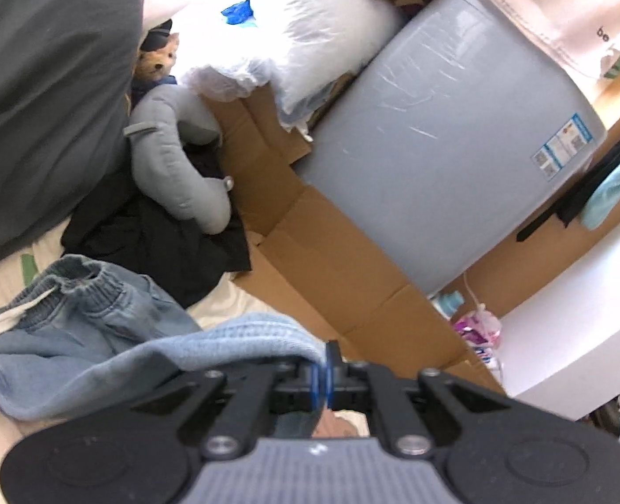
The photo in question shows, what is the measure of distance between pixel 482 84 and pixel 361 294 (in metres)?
0.560

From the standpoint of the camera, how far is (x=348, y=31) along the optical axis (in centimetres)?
51.5

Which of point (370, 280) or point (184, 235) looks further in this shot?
point (370, 280)

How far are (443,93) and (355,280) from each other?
47.4 centimetres

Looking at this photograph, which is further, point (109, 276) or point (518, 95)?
point (518, 95)

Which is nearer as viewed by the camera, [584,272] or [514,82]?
[514,82]

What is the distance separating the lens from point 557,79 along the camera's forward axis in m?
0.418

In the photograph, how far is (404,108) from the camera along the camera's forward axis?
59.1 centimetres

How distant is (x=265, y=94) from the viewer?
0.604 m

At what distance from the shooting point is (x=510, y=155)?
21.03 inches

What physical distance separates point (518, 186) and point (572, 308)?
452mm

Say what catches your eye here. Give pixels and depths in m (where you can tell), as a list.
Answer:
- dark grey garment [35, 94]
- elastic waistband [79, 288]: 0.312 m
- grey plush toy [176, 160]: 0.453 m
- white plastic-wrapped pillow [299, 28]: 0.492 m
- grey box [444, 138]: 0.585 m
- light blue garment [215, 350]

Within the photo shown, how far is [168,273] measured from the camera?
18.53 inches

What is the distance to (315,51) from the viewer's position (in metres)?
0.517

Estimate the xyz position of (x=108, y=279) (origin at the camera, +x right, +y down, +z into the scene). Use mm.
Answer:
(-242, 31, 328)

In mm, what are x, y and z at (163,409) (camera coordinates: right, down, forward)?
(-40, 42, 72)

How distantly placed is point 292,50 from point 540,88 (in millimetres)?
491

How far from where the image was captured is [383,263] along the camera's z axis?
28.60 inches
